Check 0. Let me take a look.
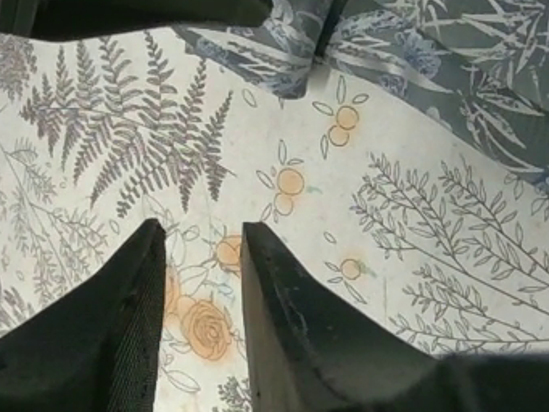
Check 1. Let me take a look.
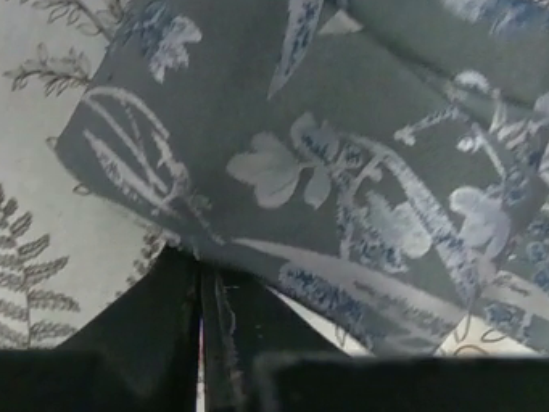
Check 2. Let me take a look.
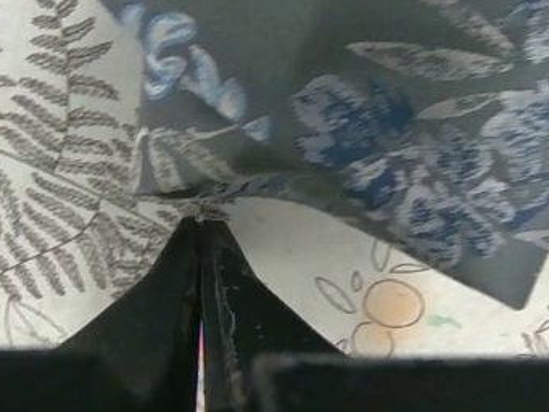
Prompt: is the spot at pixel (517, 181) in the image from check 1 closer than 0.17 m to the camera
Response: Yes

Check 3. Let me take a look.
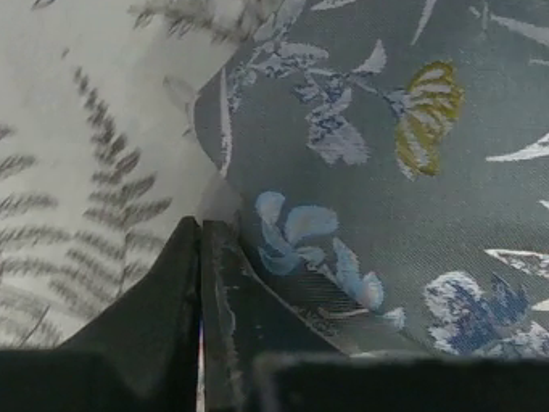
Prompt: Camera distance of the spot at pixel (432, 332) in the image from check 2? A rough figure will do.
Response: 0.16 m

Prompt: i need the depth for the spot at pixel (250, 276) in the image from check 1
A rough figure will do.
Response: 0.11 m

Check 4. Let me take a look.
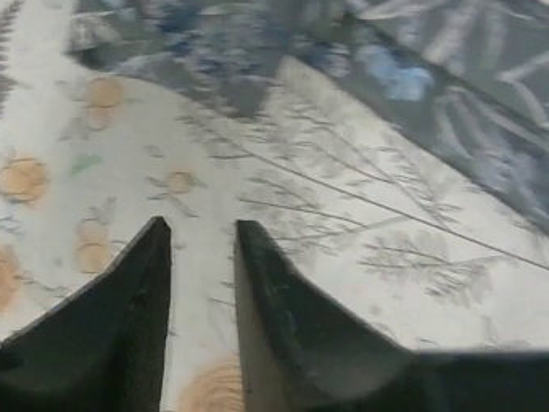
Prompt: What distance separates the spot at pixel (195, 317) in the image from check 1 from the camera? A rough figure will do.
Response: 0.09 m

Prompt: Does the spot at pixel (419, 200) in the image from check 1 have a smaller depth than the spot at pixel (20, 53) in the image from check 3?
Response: Yes

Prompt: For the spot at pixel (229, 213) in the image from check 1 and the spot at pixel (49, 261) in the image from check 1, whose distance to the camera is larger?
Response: The spot at pixel (49, 261) in the image from check 1

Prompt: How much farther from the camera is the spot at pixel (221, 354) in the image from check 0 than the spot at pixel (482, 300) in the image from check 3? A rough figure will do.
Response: 0.20 m

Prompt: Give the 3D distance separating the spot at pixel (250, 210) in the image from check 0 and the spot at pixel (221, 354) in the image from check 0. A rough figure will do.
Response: 0.07 m

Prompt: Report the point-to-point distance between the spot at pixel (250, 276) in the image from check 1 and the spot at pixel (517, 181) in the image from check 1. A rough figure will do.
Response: 0.04 m

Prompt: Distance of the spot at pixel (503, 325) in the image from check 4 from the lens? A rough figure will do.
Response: 0.27 m

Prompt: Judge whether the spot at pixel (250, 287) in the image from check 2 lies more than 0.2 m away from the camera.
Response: No

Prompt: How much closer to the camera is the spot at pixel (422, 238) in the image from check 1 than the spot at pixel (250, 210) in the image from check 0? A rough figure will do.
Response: 0.19 m

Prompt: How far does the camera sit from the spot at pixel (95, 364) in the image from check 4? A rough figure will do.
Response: 0.07 m

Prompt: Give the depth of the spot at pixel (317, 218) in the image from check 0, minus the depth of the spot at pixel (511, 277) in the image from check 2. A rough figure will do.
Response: 0.17 m

